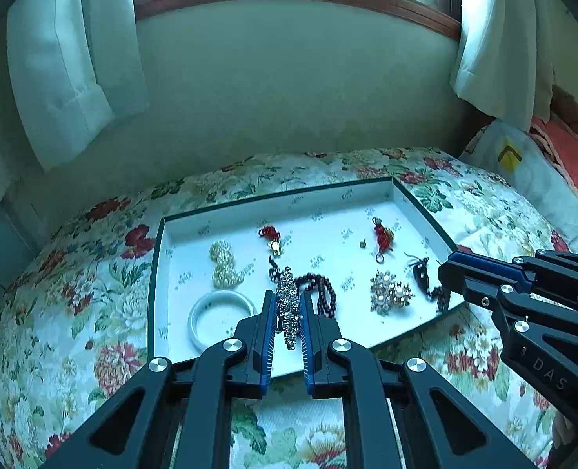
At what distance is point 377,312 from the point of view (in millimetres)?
219

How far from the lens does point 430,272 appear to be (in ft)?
0.813

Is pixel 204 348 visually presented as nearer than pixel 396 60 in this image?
Yes

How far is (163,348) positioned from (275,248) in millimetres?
163

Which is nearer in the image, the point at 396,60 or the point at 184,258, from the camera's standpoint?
the point at 184,258

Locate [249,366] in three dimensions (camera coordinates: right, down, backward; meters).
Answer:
(-0.013, 0.044, -0.071)

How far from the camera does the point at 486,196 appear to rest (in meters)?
0.367

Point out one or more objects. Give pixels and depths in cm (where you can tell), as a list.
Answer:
- white bag [524,170]
- sparkly rhinestone brooch [287,296]: 12.2 cm
- pearl brooch [390,292]: 21.7 cm
- green-rimmed white tray [156,285]: 21.7 cm
- white jade bangle [218,308]

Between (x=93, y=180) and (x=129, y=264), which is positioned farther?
(x=93, y=180)

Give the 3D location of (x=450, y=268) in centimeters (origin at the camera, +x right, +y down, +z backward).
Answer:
(9.4, 1.9, -11.6)

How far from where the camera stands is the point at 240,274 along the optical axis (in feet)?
0.838

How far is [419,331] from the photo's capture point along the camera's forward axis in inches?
7.88

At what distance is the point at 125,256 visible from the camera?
0.914ft

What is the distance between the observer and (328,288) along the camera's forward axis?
0.229 meters

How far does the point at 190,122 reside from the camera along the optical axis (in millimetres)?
418

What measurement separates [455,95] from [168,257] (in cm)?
85.5

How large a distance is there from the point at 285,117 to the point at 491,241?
1.513 ft

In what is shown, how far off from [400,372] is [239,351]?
56 millimetres
